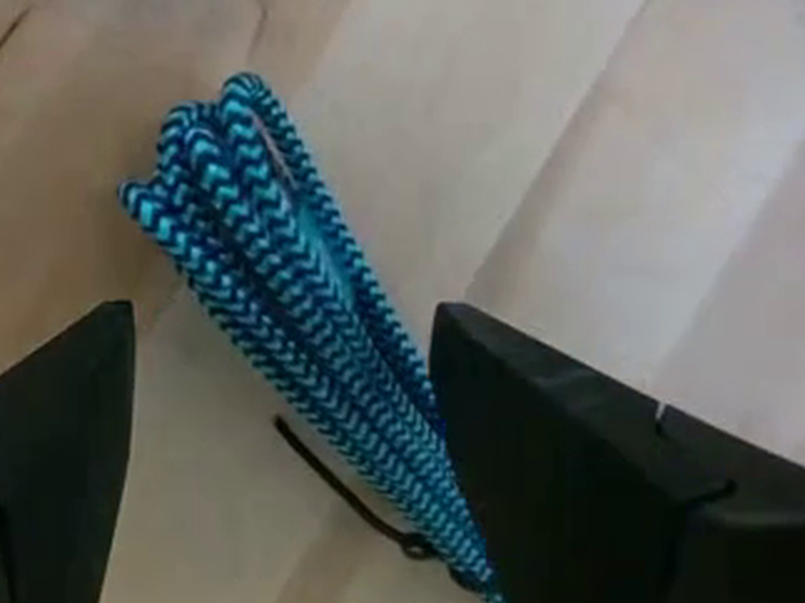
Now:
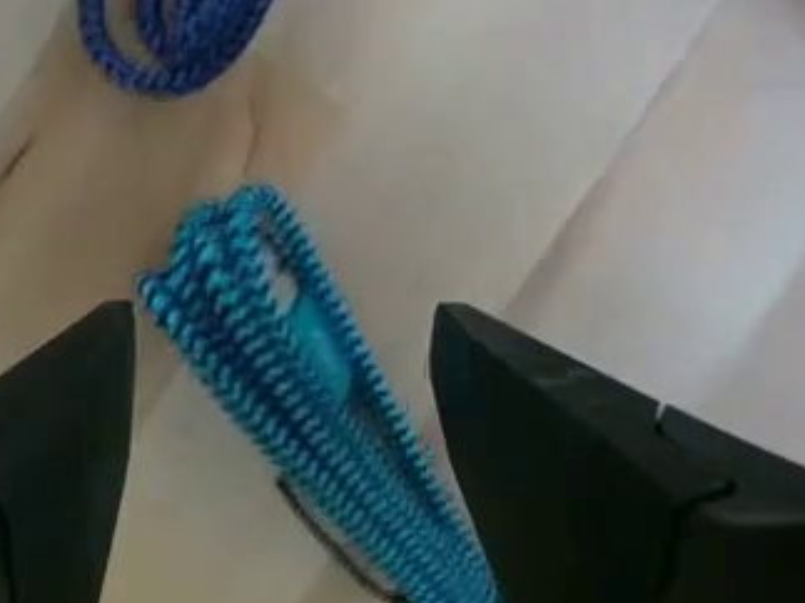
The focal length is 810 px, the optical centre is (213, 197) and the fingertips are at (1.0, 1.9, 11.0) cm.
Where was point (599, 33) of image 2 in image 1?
out of view
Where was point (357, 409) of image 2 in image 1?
[362, 321]
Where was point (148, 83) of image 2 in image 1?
out of view
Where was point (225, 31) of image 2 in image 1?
out of view
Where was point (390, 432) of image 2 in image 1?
[395, 346]
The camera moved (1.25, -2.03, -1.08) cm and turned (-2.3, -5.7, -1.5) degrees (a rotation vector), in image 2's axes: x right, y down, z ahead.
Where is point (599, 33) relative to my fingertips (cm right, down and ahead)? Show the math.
Match in image 1: out of view, so can't triangulate
Depth by eye ≈ 13.1 cm
Right of the camera = (x - centre x) · depth / focal length = (599 - 213) · 13.1 / 810 = 6.2 cm
Down from the camera = (y - centre y) · depth / focal length = (33 - 197) · 13.1 / 810 = -2.7 cm
Offset = (right, down, depth) - fingertips = (6.2, -2.7, 13.1) - (1.0, 1.9, 11.0) = (5.2, -4.6, 2.1) cm
Between the fingers? no
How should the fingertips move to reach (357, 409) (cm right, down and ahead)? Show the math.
Match in image 1: (362, 321)
Lens distortion: small
Corrected for the turn = (362, 321) rotated by (2.3, 5.7, 1.5) degrees = (443, 295)
Disparity in y = 295 - 409 = -114 px
Pixels from centre = 295 - 197 = 98 px
Depth = (focal length · move down - pixels from centre · move ahead) / disparity = (810 · (-2.03) - 98 · (-1.08)) / (-114) = (-1644.3 - (-105.84)) / (-114) = -1538.46 / (-114) = 13.5 cm
Right of the camera = (x - centre x) · depth / focal length = (357 - 213) · 13.5 / 810 = 2.4 cm
Down from the camera = (y - centre y) · depth / focal length = (409 - 197) · 13.5 / 810 = 3.5 cm
Offset = (right, down, depth) - fingertips = (2.4, 3.5, 13.5) - (1.0, 1.9, 11.0) = (1.4, 1.6, 2.5) cm
Between the fingers? no
